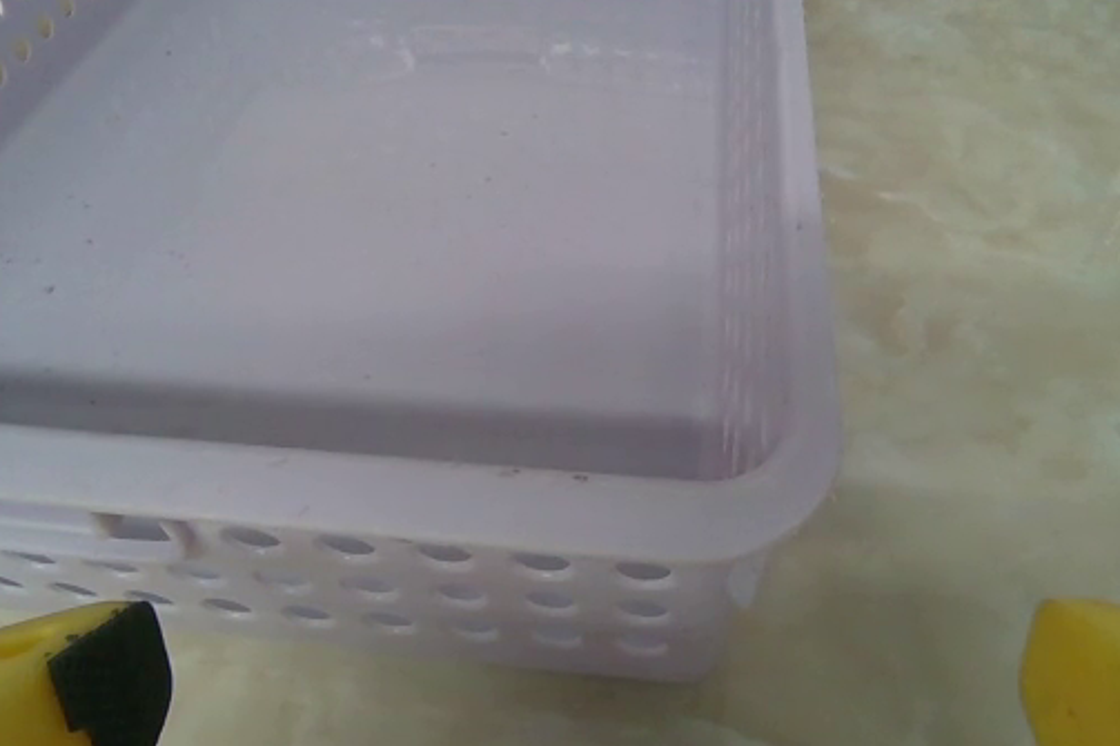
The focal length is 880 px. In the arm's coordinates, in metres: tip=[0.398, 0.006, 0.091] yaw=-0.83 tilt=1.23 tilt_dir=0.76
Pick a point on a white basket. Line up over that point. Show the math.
White basket: at (355, 266)
Going straight down, the gripper lands: below the picture
Offset right in the picture ≈ -0.069 m
Offset up in the picture ≈ 0.140 m
Picture right, in the arm's axes = (cos(yaw), sin(yaw)) = (cos(-0.83), sin(-0.83)) = (0.675, -0.738)
Picture up, in the arm's axes = (-sin(yaw), cos(yaw)) = (0.738, 0.675)
Move = offset right * picture right + offset up * picture up = -0.069 * (0.675, -0.738) + 0.140 * (0.738, 0.675) = (0.057, 0.145) m
Goal = tip + move = (0.398, 0.006) + (0.057, 0.145) = (0.455, 0.151) m
Distance to move = sqrt(0.057^2 + 0.145^2) = 0.156 m
Lined up before moving (within 0.02 m)? 0.156 >= 0.02, so no
